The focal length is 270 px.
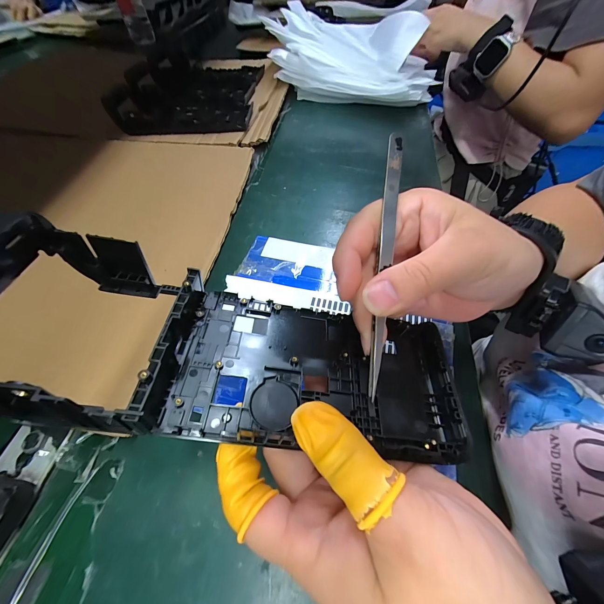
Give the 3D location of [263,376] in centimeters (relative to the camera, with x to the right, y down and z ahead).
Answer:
(-1.9, 3.6, 13.2)

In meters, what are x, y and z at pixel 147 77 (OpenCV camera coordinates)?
(-0.297, -0.431, 0.516)

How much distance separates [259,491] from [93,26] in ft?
4.302

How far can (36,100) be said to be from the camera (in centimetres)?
99.0

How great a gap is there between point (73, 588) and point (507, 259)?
0.964 ft

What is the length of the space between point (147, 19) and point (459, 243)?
1.070m

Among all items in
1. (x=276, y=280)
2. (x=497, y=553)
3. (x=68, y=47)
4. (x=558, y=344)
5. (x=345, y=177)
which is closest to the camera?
(x=497, y=553)

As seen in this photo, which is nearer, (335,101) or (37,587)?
(37,587)

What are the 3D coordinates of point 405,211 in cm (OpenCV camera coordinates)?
(5.2, -4.5, 13.5)

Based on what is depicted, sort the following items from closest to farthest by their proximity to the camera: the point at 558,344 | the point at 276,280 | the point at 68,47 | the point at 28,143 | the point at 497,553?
the point at 497,553
the point at 558,344
the point at 276,280
the point at 28,143
the point at 68,47

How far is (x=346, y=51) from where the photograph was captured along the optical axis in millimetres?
488

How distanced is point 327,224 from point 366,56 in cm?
39.3

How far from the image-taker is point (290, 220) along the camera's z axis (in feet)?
1.088

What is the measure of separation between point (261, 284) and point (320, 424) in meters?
0.179

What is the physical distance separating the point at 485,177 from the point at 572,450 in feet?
2.154

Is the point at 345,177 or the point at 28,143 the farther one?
the point at 28,143

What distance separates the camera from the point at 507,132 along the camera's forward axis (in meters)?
0.540

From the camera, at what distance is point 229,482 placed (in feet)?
0.350

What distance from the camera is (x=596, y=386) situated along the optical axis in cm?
14.9

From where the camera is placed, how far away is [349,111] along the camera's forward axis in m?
0.532

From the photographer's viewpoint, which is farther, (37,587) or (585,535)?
(37,587)

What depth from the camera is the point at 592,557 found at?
0.114 meters

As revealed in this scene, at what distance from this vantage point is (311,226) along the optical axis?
32.3 centimetres
